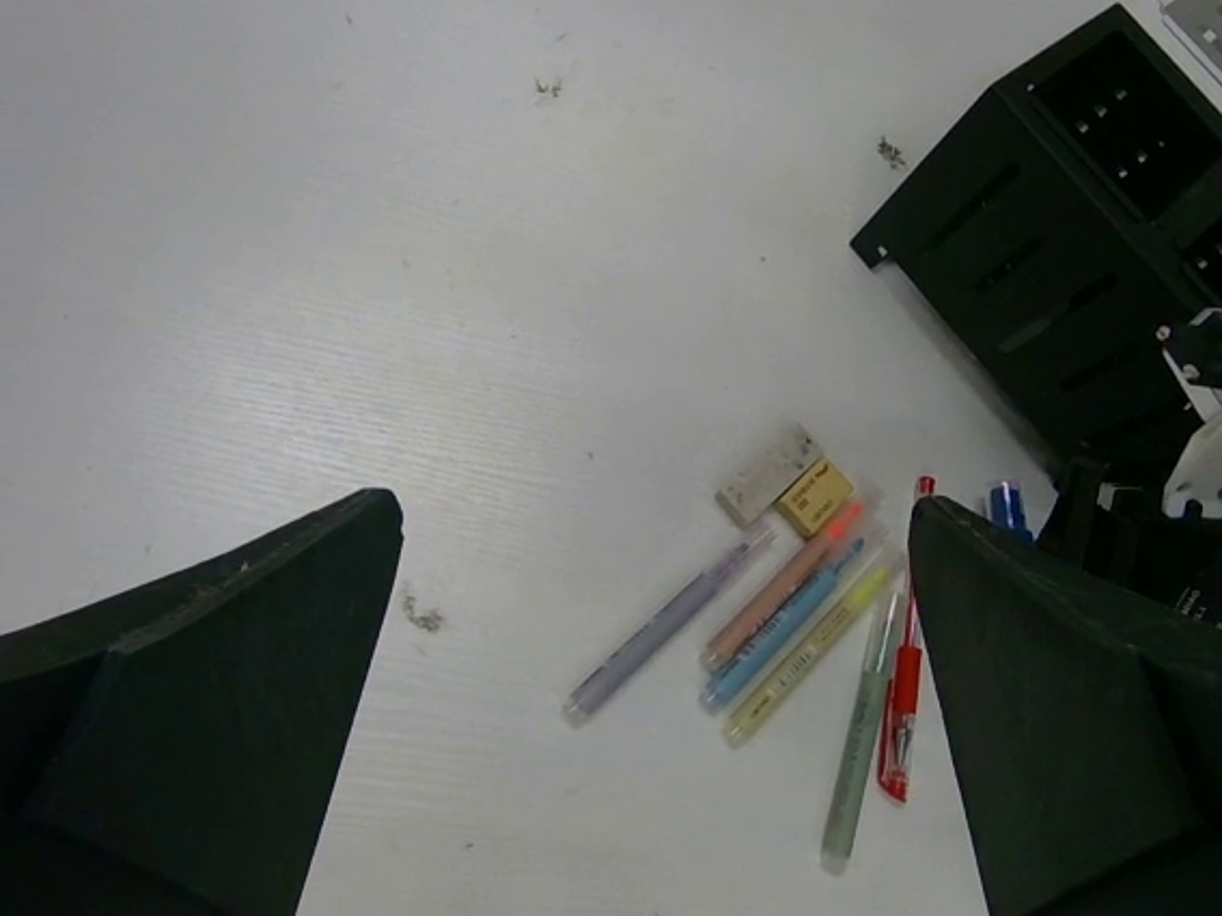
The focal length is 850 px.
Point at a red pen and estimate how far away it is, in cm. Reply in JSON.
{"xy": [901, 699], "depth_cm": 37.2}
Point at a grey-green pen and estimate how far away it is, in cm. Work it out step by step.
Location: (850, 785)
Edge pixels: (831, 871), (894, 592)
Apparent size = √((894 - 831)² + (871 - 592)²) = 286 px
Physical size ≈ 12.1 cm
Distance = focal length · physical size / apparent size = 850 · 12.1 / 286 = 36.0 cm
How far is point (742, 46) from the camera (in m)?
0.482
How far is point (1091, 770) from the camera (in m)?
0.083
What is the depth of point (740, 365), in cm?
41.2
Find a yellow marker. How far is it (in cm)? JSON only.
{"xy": [748, 716], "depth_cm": 35.0}
